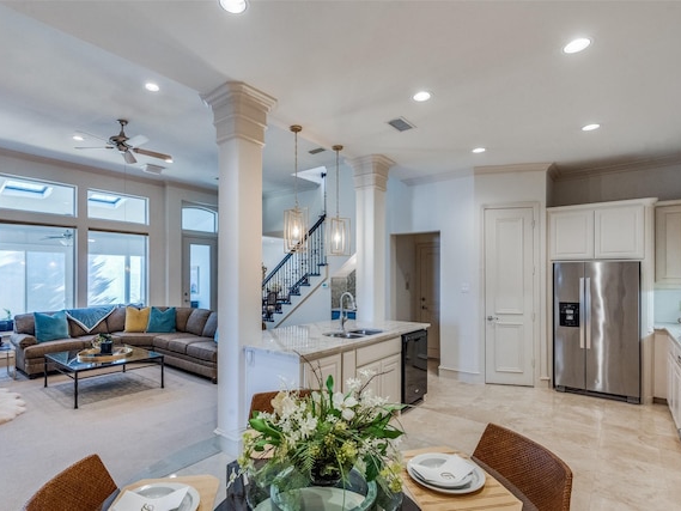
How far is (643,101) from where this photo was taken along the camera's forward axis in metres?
3.23

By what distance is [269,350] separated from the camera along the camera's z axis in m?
2.82

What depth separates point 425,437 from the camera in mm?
3420

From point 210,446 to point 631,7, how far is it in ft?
13.2

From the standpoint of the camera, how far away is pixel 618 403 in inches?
173

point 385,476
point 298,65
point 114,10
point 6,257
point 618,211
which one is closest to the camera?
point 385,476

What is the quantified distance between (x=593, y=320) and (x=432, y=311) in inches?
100

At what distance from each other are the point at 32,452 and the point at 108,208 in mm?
5194

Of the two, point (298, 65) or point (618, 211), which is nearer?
point (298, 65)

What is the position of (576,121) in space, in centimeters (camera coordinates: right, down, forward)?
(224, -128, 366)

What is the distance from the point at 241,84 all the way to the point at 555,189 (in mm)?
4737

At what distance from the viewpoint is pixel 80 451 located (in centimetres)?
308

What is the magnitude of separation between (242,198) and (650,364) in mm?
4813

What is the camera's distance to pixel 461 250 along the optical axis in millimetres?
5395

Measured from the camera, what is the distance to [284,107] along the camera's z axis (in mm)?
3319

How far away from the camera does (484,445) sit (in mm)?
1715

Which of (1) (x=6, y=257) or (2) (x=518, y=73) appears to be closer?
(2) (x=518, y=73)

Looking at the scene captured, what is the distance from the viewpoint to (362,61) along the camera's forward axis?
2586 millimetres

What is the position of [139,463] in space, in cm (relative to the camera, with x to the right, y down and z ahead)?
(-156, 161, 290)

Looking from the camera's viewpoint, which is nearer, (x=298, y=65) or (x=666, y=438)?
(x=298, y=65)

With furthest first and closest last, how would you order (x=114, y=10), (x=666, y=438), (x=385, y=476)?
1. (x=666, y=438)
2. (x=114, y=10)
3. (x=385, y=476)

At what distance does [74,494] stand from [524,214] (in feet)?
17.2

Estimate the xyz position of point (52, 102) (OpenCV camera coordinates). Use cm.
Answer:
(-313, -166, 403)
